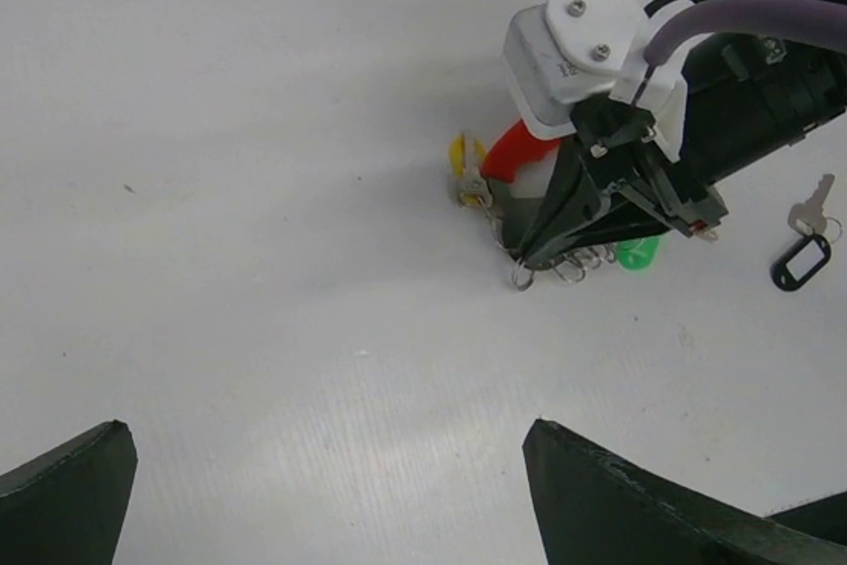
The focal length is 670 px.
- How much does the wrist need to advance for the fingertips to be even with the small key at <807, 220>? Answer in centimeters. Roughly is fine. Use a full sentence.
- In the gripper's forward direction, the gap from the tips to the small key at <807, 220> measures 27cm.
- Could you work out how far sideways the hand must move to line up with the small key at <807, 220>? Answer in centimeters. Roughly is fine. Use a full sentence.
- The left-right offset of the small key at <807, 220> with respect to the end effector is 31cm right.
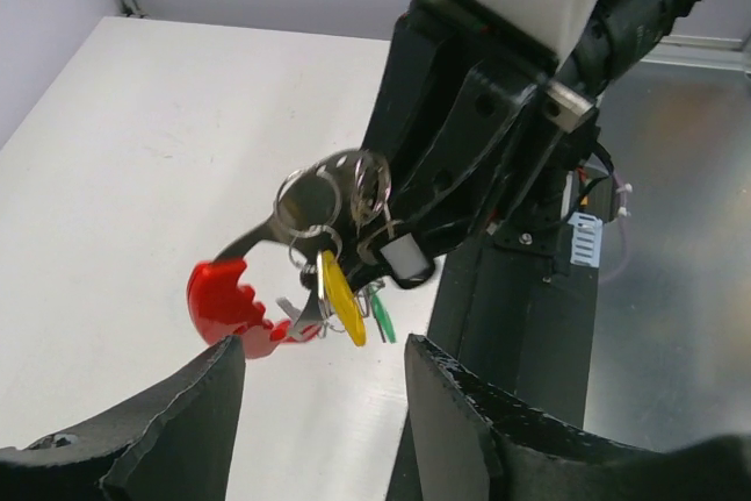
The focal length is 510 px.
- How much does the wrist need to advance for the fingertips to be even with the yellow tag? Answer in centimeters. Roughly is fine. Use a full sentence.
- In the gripper's forward direction, the gap from the tips to the yellow tag measures 6cm.
